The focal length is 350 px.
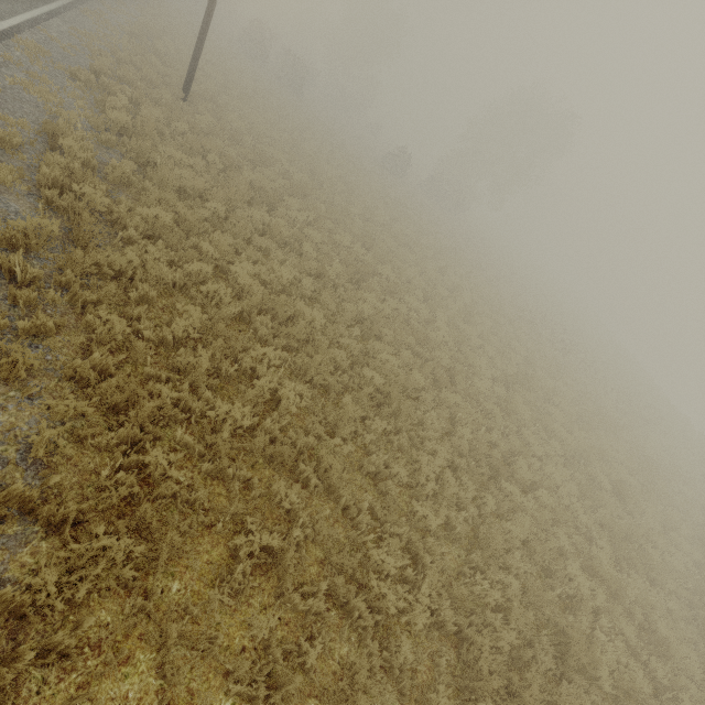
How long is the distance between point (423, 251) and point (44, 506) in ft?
65.3

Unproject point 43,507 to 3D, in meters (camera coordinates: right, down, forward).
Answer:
(-2.98, 1.49, 3.40)

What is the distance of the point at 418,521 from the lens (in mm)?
6434

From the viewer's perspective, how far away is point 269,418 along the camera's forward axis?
6.04 metres

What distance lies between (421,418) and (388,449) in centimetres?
160

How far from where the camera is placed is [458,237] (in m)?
31.6

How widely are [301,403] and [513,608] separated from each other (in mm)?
4900

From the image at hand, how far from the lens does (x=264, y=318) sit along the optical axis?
7516 millimetres

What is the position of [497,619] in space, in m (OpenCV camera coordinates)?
(2.31, 4.27, 5.63)

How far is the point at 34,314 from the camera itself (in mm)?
4961

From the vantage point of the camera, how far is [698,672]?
7.16 metres

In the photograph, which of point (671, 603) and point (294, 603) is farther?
point (671, 603)

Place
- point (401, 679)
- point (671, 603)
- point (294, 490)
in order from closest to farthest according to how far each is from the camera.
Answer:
1. point (401, 679)
2. point (294, 490)
3. point (671, 603)

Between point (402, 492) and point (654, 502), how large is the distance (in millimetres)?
12636

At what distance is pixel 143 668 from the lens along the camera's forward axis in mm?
3365

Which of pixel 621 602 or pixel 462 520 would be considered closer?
pixel 462 520

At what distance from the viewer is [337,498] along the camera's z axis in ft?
18.8

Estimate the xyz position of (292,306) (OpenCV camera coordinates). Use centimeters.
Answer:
(-137, -104, 805)

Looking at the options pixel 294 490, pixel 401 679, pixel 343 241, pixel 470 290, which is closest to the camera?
pixel 401 679

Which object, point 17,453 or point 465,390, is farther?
point 465,390

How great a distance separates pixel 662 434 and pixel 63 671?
2744 cm

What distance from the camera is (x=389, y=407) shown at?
800cm
